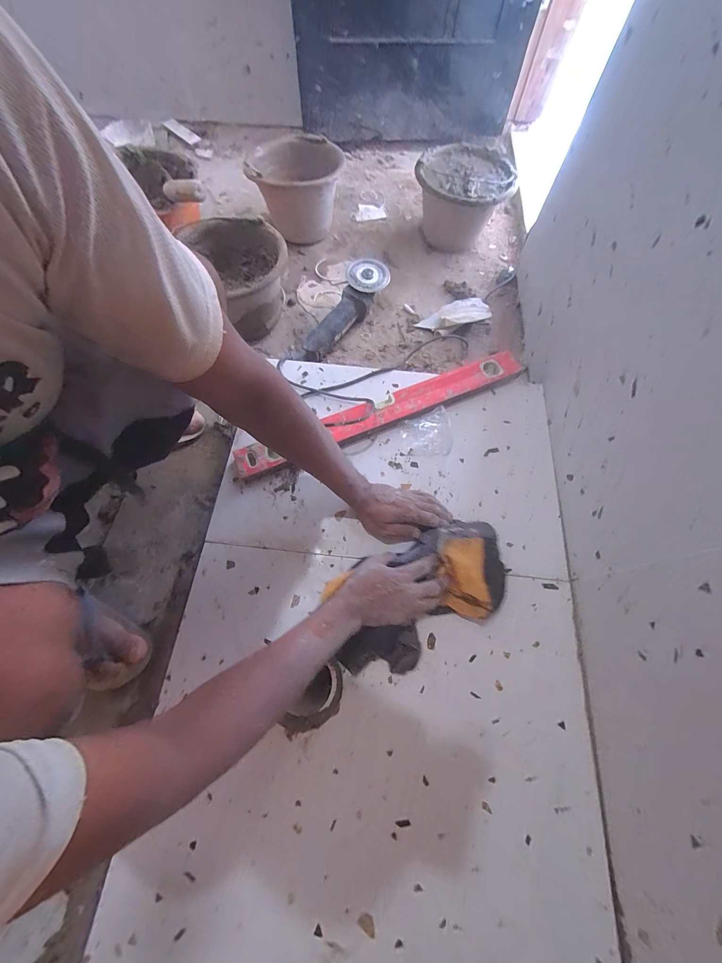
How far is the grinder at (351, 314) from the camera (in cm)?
81.6
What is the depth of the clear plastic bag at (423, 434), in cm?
62.5
